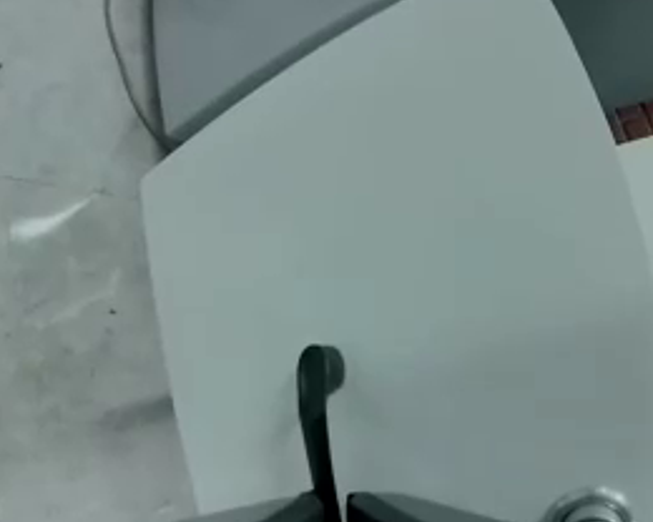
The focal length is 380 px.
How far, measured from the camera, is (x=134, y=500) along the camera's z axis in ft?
1.175

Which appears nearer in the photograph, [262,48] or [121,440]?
[121,440]

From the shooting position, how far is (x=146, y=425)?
407 millimetres

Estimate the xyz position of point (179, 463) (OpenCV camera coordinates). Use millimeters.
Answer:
(-189, 250, 421)

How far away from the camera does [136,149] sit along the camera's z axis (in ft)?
1.716

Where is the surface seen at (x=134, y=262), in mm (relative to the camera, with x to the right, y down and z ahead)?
(-248, -3, 468)

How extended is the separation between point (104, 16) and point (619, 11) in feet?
2.400

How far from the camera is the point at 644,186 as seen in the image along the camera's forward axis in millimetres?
258

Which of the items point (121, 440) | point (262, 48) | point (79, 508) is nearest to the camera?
point (79, 508)

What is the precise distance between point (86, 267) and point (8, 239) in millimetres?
93

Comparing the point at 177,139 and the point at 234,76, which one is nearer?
the point at 234,76

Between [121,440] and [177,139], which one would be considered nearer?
[121,440]

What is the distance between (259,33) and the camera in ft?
1.408

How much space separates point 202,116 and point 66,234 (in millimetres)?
220

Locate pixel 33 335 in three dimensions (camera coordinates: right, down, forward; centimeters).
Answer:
(-30.5, 6.7, 33.8)

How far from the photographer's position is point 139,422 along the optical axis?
0.400 metres

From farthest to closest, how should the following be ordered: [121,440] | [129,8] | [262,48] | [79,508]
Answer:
[129,8], [262,48], [121,440], [79,508]

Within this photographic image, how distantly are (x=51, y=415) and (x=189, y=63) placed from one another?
1.521ft

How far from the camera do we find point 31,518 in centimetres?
26.6

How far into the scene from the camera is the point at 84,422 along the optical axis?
1.143ft

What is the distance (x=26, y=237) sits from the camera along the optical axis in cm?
36.1

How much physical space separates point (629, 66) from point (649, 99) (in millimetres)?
217

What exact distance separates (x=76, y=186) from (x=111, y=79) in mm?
199
